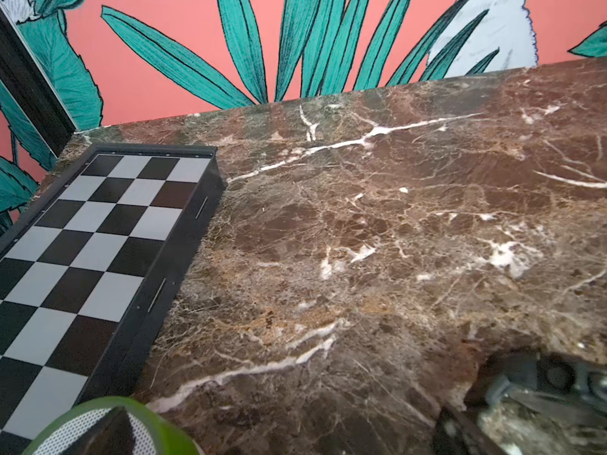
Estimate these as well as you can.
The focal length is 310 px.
1. need to line the fingers up with the marble seen at x=443, y=222, which way, left or right? Reply in plain English.
I'd say right.
2. What is the remaining forward travel for the fingers to reach the marble seen at x=443, y=222? Reply in plain English.
0.151 m forward.
